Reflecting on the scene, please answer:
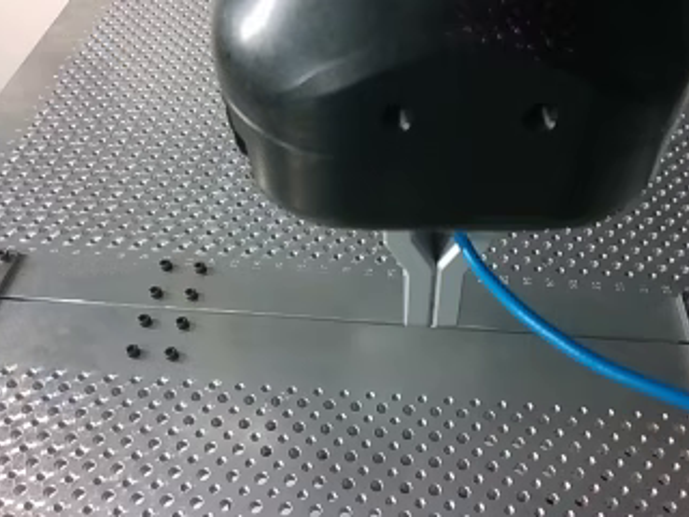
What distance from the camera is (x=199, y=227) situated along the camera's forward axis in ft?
2.030

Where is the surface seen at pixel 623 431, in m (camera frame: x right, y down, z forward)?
(0.205, 0.127, 0.467)

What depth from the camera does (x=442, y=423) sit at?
476 mm

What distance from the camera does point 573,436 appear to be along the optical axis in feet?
1.526

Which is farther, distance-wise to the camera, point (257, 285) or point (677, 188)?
point (677, 188)

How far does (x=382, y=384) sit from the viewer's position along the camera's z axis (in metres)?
0.499

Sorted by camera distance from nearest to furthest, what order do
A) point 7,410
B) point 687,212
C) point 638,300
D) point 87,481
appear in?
point 87,481 → point 7,410 → point 638,300 → point 687,212

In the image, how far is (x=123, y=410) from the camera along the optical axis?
1.612ft

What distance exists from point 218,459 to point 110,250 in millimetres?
234

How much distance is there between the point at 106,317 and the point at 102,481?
0.142 metres

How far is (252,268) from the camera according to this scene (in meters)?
0.582

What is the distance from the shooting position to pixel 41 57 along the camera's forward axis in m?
0.811

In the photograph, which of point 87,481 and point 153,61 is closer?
point 87,481

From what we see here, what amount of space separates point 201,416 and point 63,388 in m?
0.111

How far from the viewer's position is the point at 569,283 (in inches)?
22.14

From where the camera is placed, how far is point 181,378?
50.9 cm

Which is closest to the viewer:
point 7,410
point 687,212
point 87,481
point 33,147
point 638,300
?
point 87,481

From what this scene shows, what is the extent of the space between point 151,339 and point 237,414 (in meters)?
0.103

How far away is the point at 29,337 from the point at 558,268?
17.57 inches

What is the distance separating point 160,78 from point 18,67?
17.5 cm

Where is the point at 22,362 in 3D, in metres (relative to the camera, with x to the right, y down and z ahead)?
(-0.248, 0.081, 0.522)

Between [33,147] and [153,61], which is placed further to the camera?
[153,61]

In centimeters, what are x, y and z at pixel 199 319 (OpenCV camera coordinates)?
(-11.9, 5.1, 54.6)
